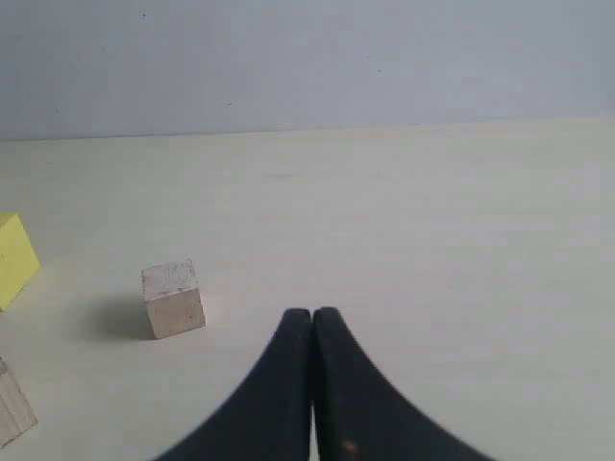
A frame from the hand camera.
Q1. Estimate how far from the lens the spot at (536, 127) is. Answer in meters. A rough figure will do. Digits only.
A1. 0.67

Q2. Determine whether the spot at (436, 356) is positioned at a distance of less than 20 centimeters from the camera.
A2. No

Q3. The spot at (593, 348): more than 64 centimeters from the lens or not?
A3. No

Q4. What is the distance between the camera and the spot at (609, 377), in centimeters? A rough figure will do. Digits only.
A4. 32

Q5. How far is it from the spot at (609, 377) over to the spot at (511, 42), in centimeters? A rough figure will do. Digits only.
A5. 46

